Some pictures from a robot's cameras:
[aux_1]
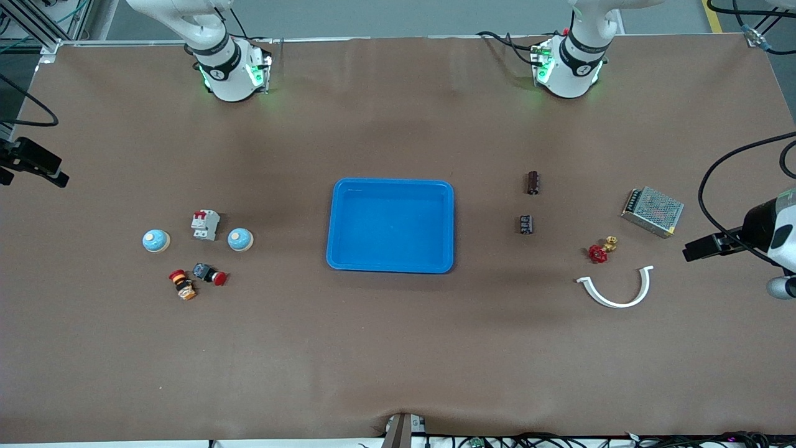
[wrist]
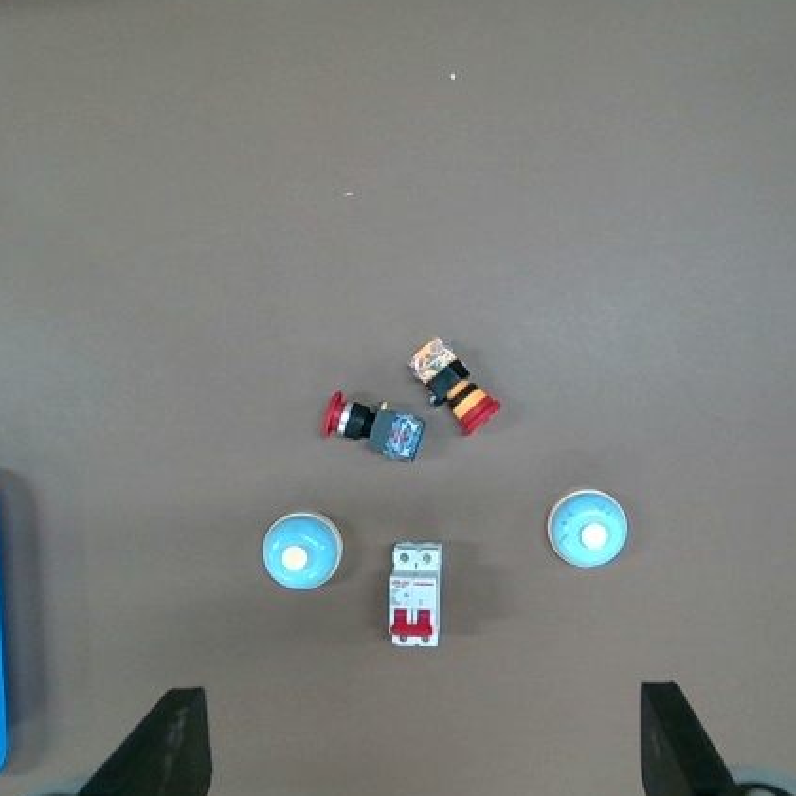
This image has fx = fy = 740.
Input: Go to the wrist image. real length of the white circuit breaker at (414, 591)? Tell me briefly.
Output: It's 7.9 centimeters long.
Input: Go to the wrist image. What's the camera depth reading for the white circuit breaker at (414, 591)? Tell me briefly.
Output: Approximately 55.1 centimeters.
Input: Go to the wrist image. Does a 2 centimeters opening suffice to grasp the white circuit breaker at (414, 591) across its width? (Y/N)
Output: N
